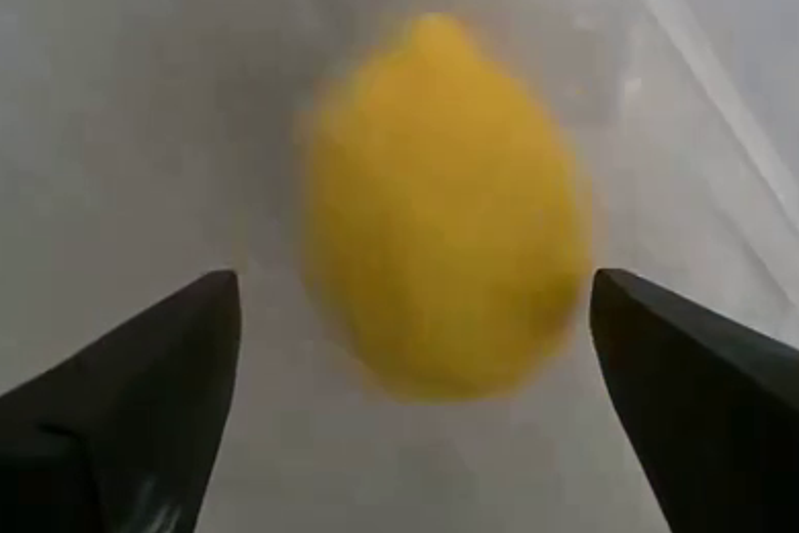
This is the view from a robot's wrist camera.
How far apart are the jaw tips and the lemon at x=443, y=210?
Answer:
About 0.019 m
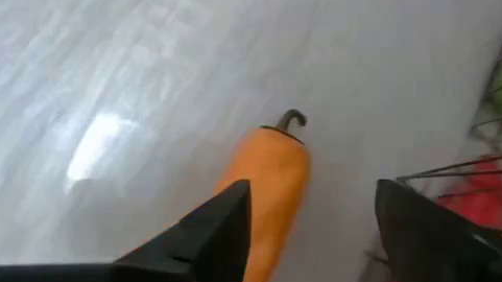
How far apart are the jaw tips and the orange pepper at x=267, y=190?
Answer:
About 0.051 m
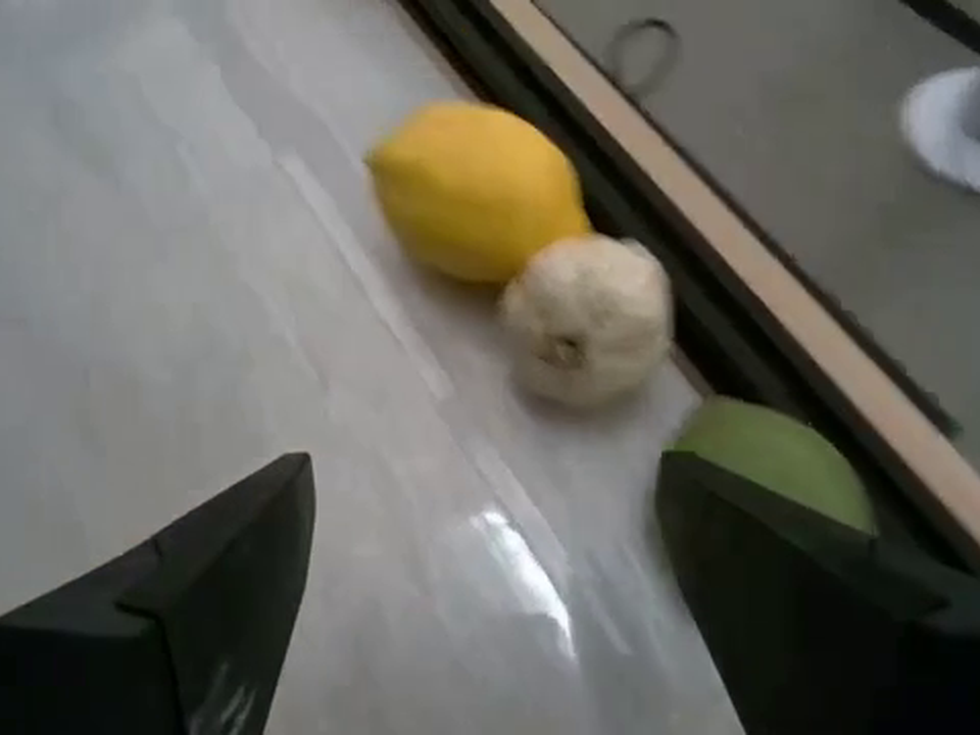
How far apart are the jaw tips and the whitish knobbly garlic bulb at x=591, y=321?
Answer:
About 0.087 m
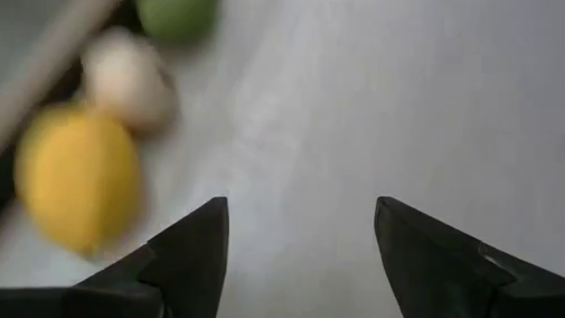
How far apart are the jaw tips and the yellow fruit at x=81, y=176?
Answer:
About 0.095 m
